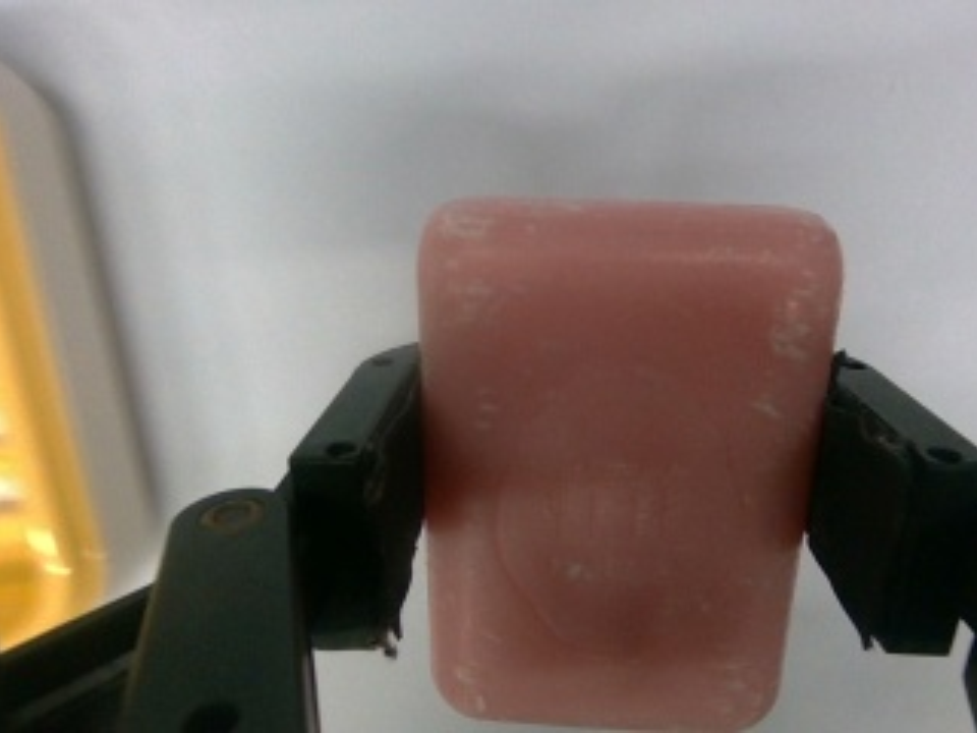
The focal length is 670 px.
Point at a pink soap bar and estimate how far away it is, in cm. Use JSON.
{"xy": [630, 319], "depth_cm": 7.0}
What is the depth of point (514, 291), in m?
0.070
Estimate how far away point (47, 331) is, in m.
0.134
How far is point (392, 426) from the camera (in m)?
0.074
